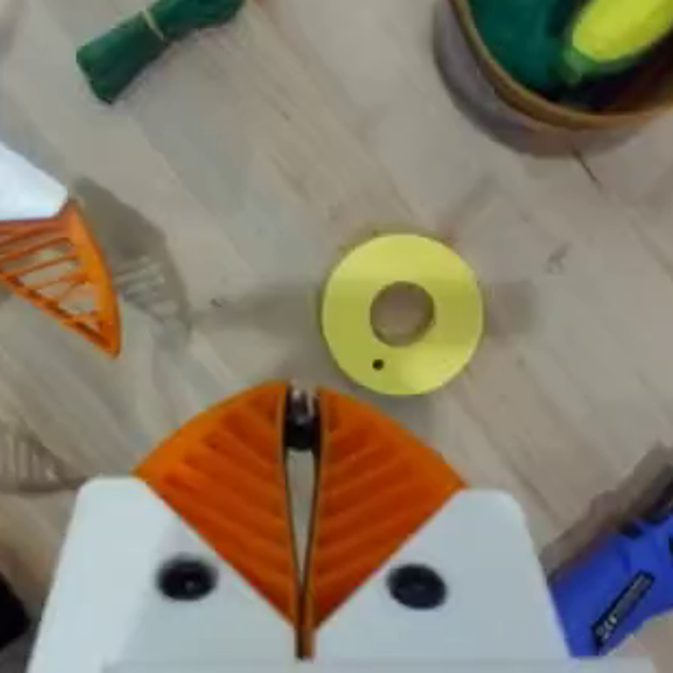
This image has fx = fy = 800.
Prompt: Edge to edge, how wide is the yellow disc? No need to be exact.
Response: About 9 cm, judging by the image.

